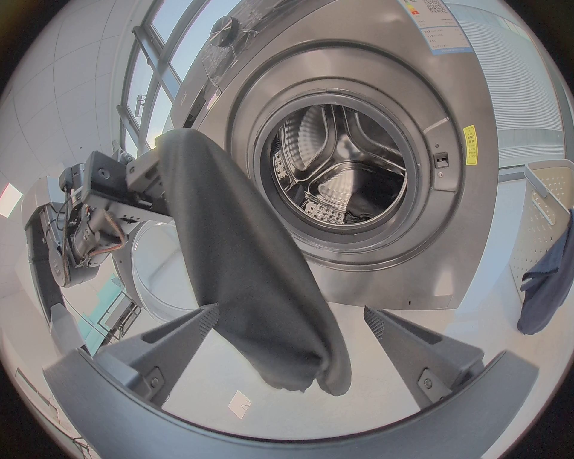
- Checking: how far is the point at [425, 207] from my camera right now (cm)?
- 20.1 cm
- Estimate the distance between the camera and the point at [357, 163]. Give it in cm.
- 46.8 cm
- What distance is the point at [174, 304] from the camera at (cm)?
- 36.3 cm
